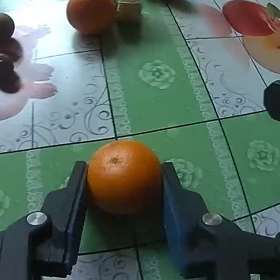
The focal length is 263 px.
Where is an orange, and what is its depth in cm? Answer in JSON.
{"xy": [124, 176], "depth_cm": 10.4}
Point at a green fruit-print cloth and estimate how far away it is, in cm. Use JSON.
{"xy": [147, 102], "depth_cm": 15.6}
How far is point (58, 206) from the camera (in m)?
0.088
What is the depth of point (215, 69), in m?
0.171
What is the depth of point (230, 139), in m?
0.143
